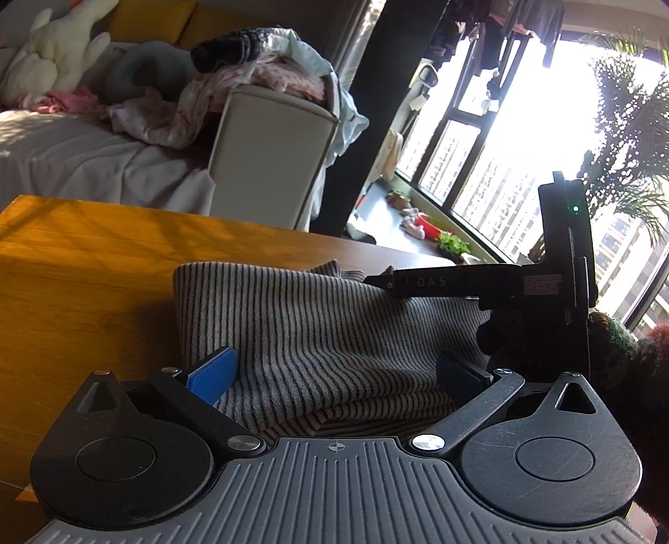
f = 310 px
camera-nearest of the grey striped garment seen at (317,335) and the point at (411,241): grey striped garment seen at (317,335)
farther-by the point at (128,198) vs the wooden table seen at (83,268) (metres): 0.37
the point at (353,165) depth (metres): 1.21
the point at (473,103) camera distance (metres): 2.54
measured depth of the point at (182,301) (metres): 0.15
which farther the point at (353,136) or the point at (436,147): point at (436,147)
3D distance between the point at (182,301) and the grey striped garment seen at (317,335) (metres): 0.07
